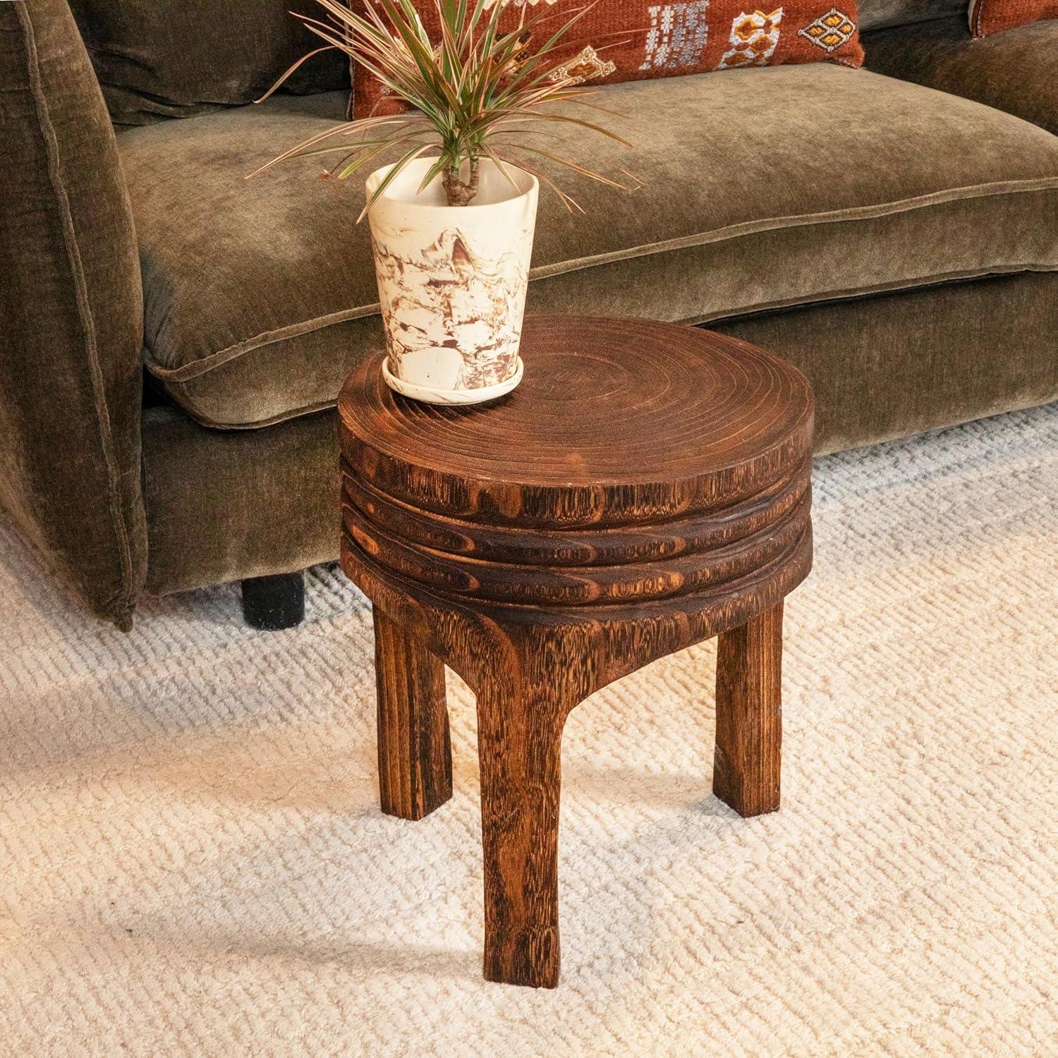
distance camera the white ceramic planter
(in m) 1.70 m
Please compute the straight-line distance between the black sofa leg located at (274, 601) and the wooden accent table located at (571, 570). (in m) 0.76 m
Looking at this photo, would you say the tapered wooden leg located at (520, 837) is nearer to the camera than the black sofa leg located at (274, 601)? yes
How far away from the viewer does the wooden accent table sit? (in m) 1.66 m
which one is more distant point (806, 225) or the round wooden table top point (806, 225)
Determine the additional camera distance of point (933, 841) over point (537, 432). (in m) 0.27 m
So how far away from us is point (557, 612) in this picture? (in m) 1.67 m
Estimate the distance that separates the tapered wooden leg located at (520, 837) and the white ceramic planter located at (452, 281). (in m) 0.46 m
